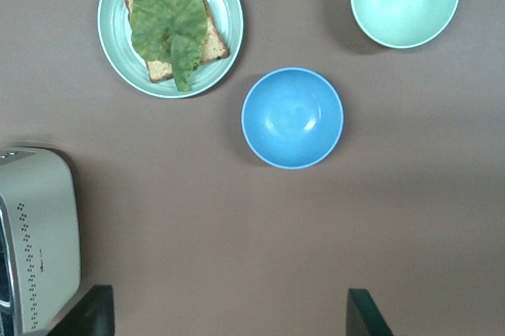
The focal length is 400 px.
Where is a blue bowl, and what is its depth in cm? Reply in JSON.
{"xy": [291, 112], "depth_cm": 56.6}
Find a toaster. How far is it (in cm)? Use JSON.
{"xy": [1, 211], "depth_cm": 43.7}
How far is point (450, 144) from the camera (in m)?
0.581
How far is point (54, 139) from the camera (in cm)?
59.8
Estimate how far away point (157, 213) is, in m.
0.618
